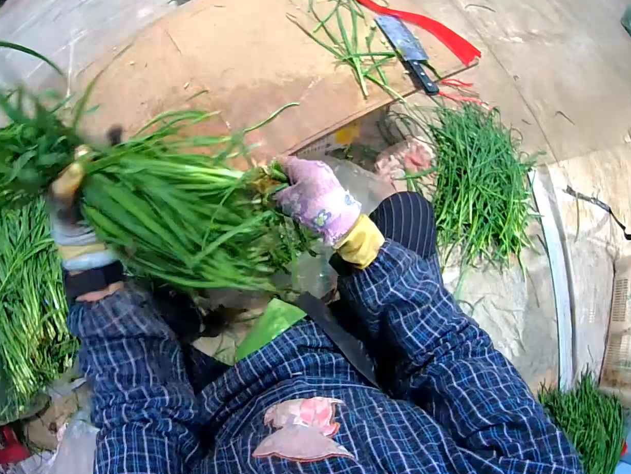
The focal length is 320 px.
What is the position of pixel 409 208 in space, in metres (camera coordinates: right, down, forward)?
(0.147, -0.045, 0.476)

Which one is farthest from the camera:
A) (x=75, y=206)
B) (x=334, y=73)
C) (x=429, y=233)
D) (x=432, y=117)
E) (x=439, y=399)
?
(x=432, y=117)

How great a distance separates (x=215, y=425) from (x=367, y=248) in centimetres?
32.4

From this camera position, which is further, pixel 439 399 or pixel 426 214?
pixel 426 214

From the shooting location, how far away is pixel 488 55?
1.105 metres

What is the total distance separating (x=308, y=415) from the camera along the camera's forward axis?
285 millimetres

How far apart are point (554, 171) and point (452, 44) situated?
2.284 feet

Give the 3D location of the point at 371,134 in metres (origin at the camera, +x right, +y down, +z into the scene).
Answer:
(0.184, -0.329, 0.968)

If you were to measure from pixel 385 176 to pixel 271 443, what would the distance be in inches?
32.05

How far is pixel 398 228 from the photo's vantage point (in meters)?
0.467

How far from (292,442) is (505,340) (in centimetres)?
93.3

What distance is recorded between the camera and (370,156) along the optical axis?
952mm

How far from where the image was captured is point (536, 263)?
91.3cm

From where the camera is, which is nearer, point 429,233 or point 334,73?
point 429,233

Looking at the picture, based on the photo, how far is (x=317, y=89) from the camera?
0.586 metres

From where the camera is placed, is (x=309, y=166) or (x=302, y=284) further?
(x=302, y=284)

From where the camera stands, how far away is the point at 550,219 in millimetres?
924

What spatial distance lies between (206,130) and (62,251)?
0.394 meters

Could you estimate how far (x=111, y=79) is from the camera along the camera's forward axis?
60.9cm

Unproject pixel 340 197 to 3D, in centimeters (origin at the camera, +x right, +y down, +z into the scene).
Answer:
(2.9, -4.4, 35.6)

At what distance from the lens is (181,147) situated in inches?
14.78

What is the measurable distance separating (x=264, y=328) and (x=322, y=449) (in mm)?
421

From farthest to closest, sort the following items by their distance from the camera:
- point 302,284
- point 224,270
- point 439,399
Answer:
point 302,284, point 224,270, point 439,399
